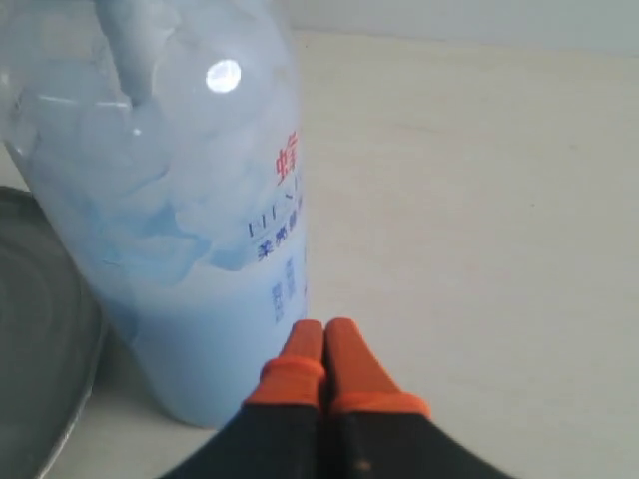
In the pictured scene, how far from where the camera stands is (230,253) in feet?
0.479

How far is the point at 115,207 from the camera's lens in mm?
130

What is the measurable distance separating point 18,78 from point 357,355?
109 mm

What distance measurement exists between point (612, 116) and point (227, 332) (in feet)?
1.246

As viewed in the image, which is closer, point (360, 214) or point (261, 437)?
point (261, 437)

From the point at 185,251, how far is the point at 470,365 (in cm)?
18.5

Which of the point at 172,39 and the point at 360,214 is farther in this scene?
the point at 360,214

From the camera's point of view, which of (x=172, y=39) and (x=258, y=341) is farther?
(x=258, y=341)

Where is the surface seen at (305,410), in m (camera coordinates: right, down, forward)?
(-0.002, 0.030, 0.078)

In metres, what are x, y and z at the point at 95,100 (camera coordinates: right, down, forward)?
(-0.054, -0.029, 0.119)

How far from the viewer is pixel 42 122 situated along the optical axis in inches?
4.93

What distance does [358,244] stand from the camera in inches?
12.64

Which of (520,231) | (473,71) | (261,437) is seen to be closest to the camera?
(261,437)

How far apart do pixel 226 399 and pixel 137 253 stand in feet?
0.315

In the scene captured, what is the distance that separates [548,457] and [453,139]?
23.6 centimetres

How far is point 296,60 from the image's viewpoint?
470mm

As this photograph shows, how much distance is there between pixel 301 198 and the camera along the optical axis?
0.173 metres

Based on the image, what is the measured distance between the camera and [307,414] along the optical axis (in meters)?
0.077

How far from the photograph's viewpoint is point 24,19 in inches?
4.89

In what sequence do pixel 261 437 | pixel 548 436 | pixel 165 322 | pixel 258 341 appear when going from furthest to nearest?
pixel 548 436 → pixel 258 341 → pixel 165 322 → pixel 261 437

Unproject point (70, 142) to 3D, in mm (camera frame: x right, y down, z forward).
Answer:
(-62, -20, 124)

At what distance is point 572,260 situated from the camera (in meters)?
0.310

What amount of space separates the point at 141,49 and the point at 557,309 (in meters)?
0.264
